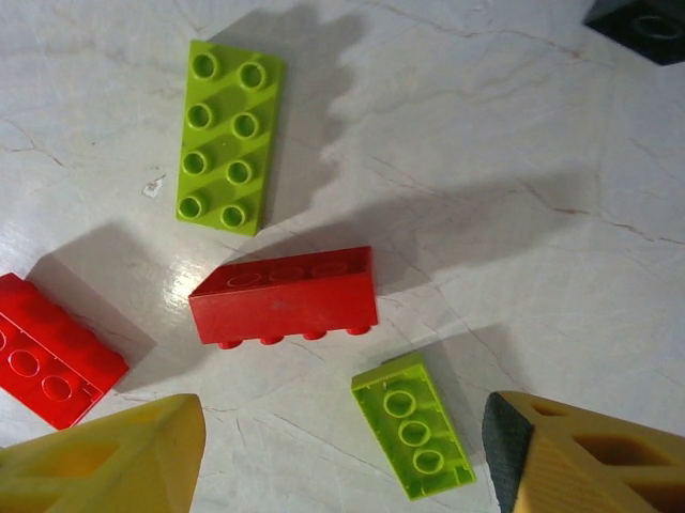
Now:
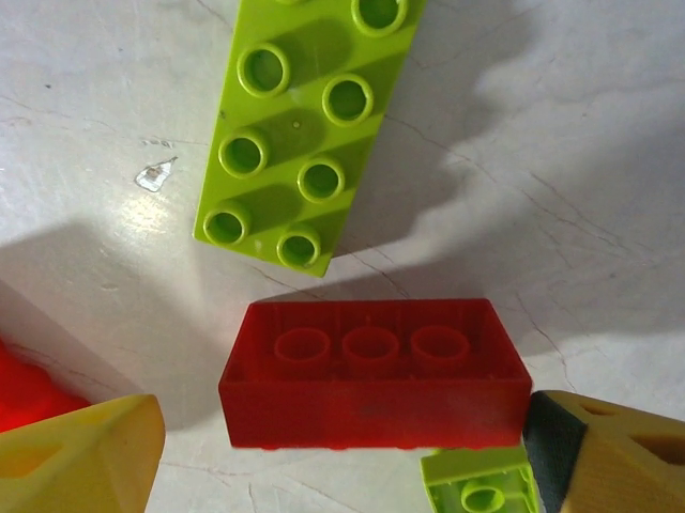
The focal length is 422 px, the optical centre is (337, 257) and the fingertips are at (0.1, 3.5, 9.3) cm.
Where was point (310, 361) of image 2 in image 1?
[247, 284]
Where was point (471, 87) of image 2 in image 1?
[325, 111]
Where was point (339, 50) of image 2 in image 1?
[240, 101]
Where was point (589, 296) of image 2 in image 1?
[439, 237]
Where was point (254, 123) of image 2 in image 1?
[200, 146]
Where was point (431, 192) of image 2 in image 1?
[317, 178]
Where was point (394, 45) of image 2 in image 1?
[267, 94]
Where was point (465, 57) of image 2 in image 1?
[317, 96]
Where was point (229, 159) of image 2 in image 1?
[187, 167]
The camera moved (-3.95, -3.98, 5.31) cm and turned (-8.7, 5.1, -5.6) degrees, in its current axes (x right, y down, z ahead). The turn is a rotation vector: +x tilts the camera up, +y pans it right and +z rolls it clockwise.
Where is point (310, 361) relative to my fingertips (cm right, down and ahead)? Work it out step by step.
Match in image 1: (247, 284)
Lens distortion: small
Without the rotation = (247, 284) rotated by (8.7, -5.1, 5.6) degrees = (207, 209)
Shift in y = 209 - 361 = -152 px
Pixels from centre = 209 - 257 = -48 px
Depth = (focal length × move down - pixels from centre × move ahead) / shift = (422 × (-3.98) - (-48) × 5.31) / (-152) = (-1679.56 - (-254.88)) / (-152) = -1424.68 / (-152) = 9.4 cm
Right of the camera = (x - centre x) × depth / focal length = (310 - 337) × 9.4 / 422 = -0.6 cm
Down from the camera = (y - centre y) × depth / focal length = (361 - 257) × 9.4 / 422 = 2.3 cm
Offset = (right, down, depth) - fingertips = (-0.6, 2.3, 9.4) - (0.1, 3.5, 9.3) = (-0.7, -1.2, 0.1) cm
Would closing now pinch that exact spot? maybe
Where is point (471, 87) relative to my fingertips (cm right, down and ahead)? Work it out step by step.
Match in image 1: (325, 111)
Lens distortion: small
Without the rotation = (325, 111) rotated by (8.7, -5.1, 5.6) degrees = (304, 31)
Shift in x = 304 - 471 = -167 px
Pixels from centre = 304 - 337 = -33 px
Depth = (focal length × move right - pixels from centre × move ahead) / shift = (422 × (-3.95) - (-33) × 5.31) / (-167) = (-1666.9 - (-175.23)) / (-167) = -1491.67 / (-167) = 8.9 cm
Right of the camera = (x - centre x) × depth / focal length = (471 - 337) × 8.9 / 422 = 2.8 cm
Down from the camera = (y - centre y) × depth / focal length = (87 - 257) × 8.9 / 422 = -3.6 cm
Offset = (right, down, depth) - fingertips = (2.8, -3.6, 8.9) - (0.1, 3.5, 9.3) = (2.7, -7.1, -0.4) cm
Would closing now pinch that exact spot? no
